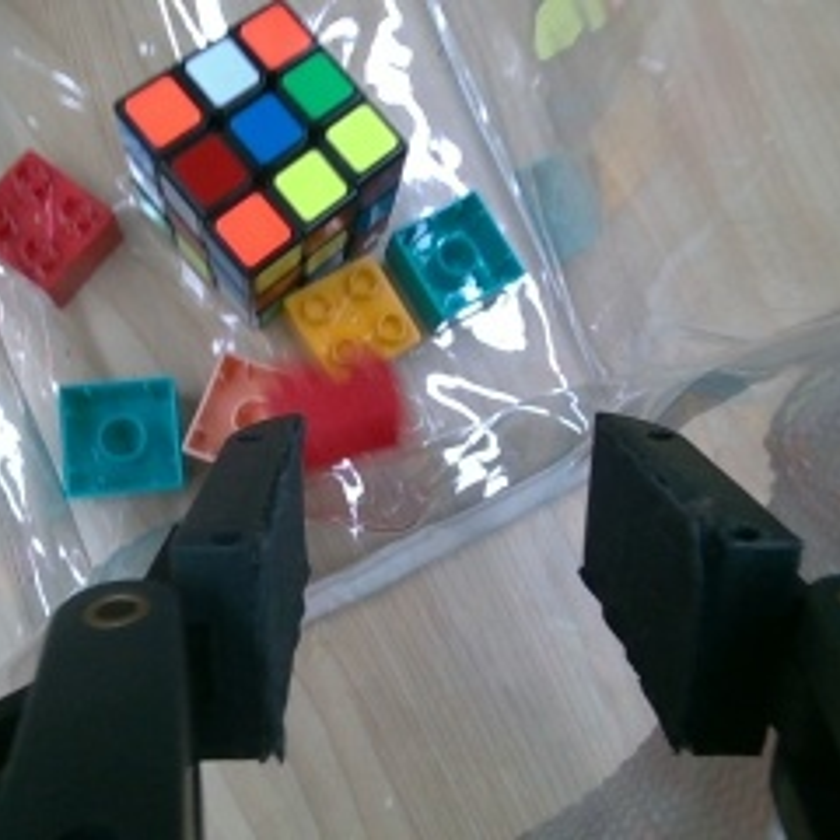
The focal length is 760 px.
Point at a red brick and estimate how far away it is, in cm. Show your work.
Location: (344, 418)
Endpoints: (326, 373), (350, 457)
Size in pixels = sqrt((350 - 326)^2 + (457 - 373)^2) = 87 px
Real size: about 2.6 cm
Depth = focal length * real size / size in pixels = 760 * 2.6 / 87 = 22.7 cm
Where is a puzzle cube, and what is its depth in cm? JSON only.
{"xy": [264, 148], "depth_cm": 19.2}
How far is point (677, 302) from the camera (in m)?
0.274
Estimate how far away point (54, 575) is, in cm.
22.4
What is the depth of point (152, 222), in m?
0.243
